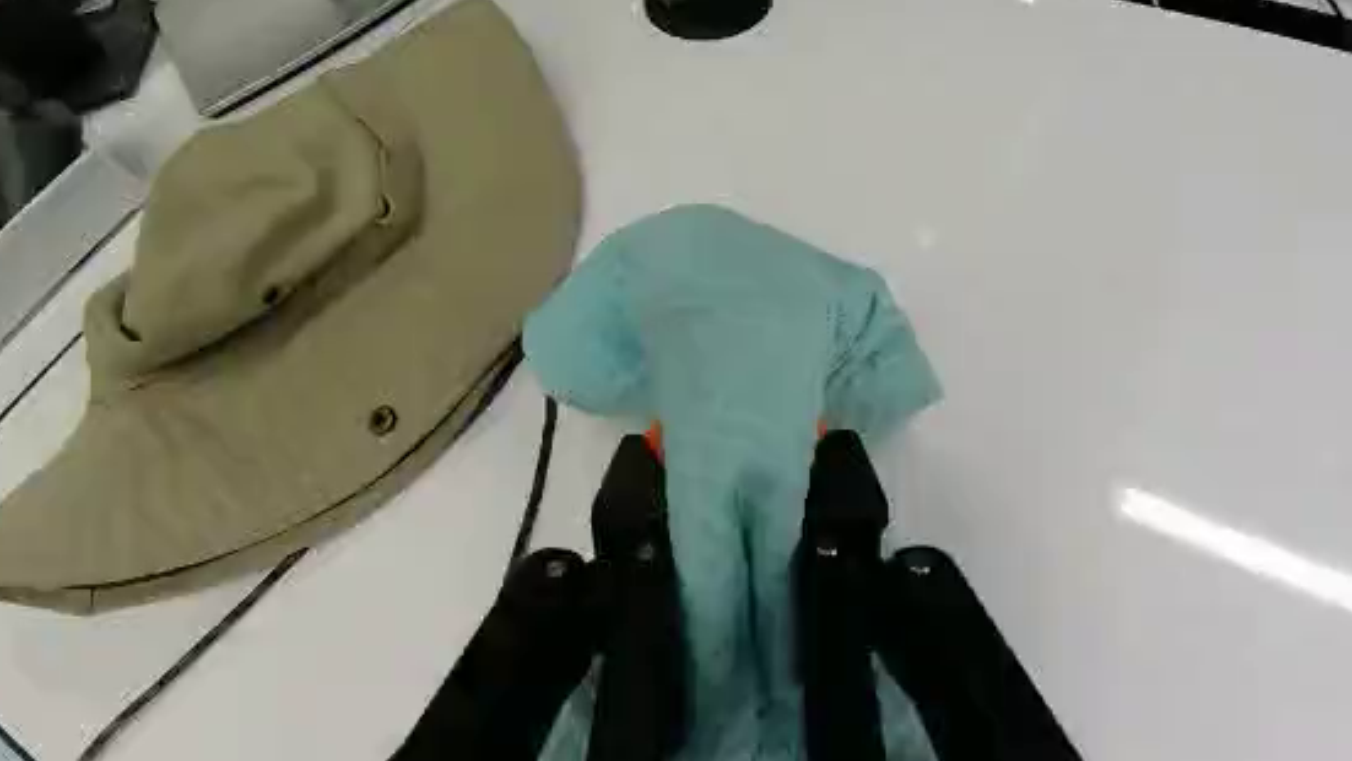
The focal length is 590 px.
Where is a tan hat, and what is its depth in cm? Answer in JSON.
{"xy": [352, 244], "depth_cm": 25.2}
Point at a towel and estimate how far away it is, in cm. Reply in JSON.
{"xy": [712, 327], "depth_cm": 14.8}
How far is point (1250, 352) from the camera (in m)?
0.256
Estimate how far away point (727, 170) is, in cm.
32.0
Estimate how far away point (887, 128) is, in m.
0.331
